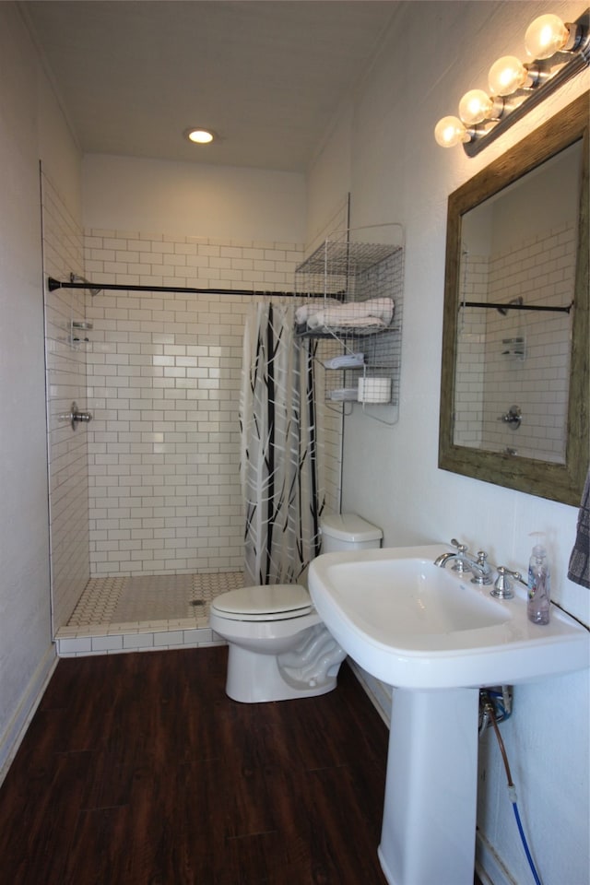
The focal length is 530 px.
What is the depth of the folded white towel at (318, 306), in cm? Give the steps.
Edge pixels: (296, 323), (335, 300)
Actual size ≈ 21.5 cm
Size in the image = √((335 − 296)² + (323 − 300)²) = 45 px
Distance from the camera = focal length × actual size / size in the image = 530 × 21.5 / 45 = 253.2 cm
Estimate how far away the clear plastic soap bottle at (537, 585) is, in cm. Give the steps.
Edge pixels: (539, 532), (539, 625)
Actual size ≈ 20.5 cm
Size in the image = 625 − 532 = 93 px
Distance from the camera = focal length × actual size / size in the image = 530 × 20.5 / 93 = 116.8 cm
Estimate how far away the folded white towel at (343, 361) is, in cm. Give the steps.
Edge pixels: (323, 364), (364, 360)
Actual size ≈ 18.3 cm
Size in the image = √((364 − 323)² + (364 − 360)²) = 41 px
Distance from the camera = focal length × actual size / size in the image = 530 × 18.3 / 41 = 236.6 cm
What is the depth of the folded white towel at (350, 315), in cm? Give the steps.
Edge pixels: (309, 314), (394, 314)
Actual size ≈ 35.0 cm
Size in the image = 394 − 309 = 85 px
Distance from the camera = focal length × actual size / size in the image = 530 × 35.0 / 85 = 218.2 cm
